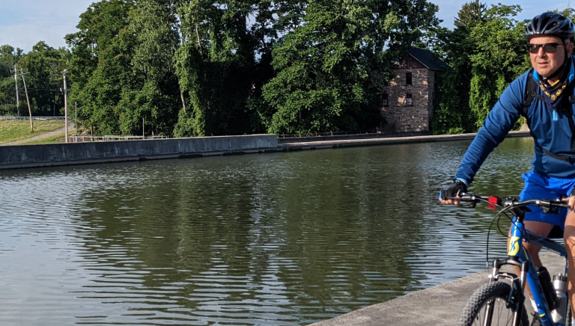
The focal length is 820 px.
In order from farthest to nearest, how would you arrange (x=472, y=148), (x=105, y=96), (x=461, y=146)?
(x=105, y=96) > (x=461, y=146) > (x=472, y=148)

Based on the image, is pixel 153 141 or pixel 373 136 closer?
pixel 153 141

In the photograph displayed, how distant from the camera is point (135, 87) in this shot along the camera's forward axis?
2752 inches

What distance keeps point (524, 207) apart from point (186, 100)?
6460cm

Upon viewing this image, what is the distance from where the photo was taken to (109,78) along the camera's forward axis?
233 feet

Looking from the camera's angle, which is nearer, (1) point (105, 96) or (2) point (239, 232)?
(2) point (239, 232)

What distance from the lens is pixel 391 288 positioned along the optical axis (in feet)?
30.0

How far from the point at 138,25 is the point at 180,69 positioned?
695 centimetres

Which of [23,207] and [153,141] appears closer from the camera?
[23,207]

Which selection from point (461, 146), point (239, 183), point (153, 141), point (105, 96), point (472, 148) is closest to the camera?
point (472, 148)

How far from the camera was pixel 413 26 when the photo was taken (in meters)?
65.3

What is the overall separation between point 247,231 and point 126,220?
10.0 feet

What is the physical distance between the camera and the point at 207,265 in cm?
1098

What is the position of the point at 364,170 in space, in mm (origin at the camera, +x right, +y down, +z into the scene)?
(2805, 257, 29671)

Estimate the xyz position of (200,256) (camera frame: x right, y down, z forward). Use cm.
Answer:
(-123, 133, 1158)

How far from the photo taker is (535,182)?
4.06 metres

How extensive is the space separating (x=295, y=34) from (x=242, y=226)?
1924 inches

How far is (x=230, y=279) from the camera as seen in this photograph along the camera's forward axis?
10.0 meters

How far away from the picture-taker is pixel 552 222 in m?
3.87

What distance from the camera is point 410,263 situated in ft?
35.2

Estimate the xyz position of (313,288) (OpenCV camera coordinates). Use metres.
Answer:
(0.30, 1.44, 9.34)

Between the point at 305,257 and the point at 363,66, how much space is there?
5148cm

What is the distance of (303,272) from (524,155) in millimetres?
27553
